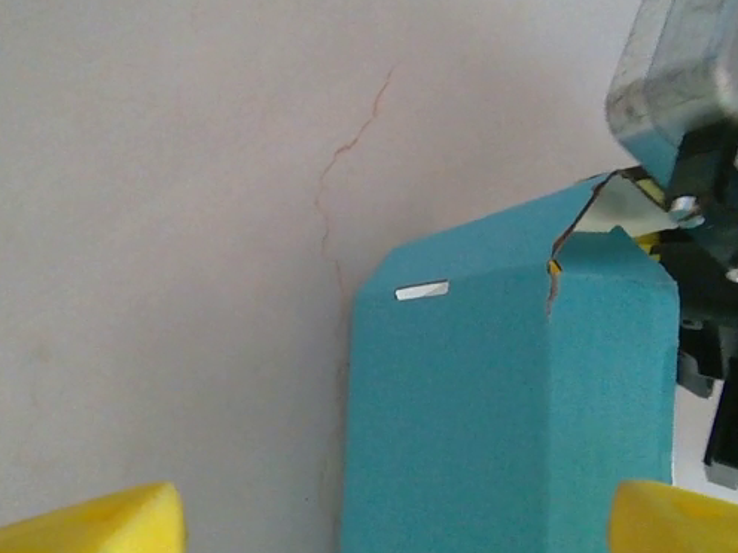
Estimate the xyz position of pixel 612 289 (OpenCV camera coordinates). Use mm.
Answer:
(61, 3, 145)

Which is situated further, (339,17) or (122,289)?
(339,17)

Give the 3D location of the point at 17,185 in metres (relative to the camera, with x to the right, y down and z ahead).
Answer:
(-0.132, -0.034, 0.222)

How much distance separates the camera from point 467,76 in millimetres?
283

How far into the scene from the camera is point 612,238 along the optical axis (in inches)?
6.26

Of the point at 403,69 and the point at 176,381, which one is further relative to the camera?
the point at 403,69

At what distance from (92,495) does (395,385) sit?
0.126 meters

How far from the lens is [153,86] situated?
23.9 centimetres

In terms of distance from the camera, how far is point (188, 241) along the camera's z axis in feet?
0.786

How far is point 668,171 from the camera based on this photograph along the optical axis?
110mm

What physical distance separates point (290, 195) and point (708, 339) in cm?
16.8

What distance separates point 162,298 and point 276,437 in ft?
0.242

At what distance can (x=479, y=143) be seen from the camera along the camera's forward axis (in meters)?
0.283

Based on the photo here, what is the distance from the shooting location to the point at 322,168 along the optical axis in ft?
0.847

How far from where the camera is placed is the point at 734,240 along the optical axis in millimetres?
106

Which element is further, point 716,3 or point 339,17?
point 339,17

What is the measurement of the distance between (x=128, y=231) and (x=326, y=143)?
9.0 centimetres
